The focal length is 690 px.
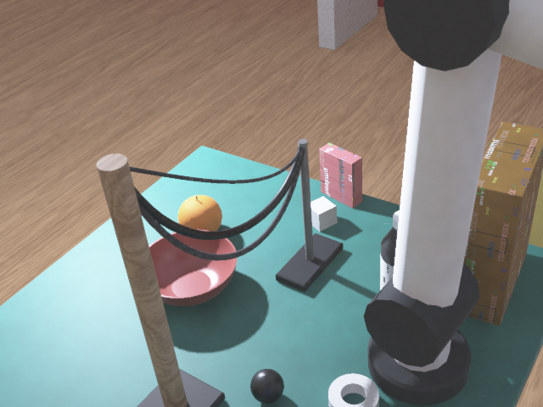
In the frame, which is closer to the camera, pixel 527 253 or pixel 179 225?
pixel 179 225

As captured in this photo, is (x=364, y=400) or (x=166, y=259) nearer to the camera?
(x=364, y=400)

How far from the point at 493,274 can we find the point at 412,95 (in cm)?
35.4

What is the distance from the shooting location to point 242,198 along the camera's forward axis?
1225mm

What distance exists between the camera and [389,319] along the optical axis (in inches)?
31.45

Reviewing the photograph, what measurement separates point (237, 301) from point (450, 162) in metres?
0.468

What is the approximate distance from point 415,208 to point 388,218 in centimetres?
44.7

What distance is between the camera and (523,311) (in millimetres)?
960

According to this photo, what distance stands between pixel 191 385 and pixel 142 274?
0.239 meters

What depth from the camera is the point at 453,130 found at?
0.629m

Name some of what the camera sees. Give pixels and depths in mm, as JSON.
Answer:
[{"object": "bowl", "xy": [191, 270], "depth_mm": 1078}, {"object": "box", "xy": [503, 216], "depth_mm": 837}]

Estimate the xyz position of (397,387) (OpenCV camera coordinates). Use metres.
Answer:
(0.155, 0.227, 0.842)

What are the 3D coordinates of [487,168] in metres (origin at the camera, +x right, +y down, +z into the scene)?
(0.271, -0.044, 0.859)

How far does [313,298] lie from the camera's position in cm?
101.4

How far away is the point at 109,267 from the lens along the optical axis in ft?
3.626

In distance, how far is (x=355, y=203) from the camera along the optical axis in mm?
1178

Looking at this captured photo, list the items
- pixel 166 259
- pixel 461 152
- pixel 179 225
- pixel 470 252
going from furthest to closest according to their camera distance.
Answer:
1. pixel 166 259
2. pixel 470 252
3. pixel 179 225
4. pixel 461 152

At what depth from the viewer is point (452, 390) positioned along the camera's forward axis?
0.842 metres
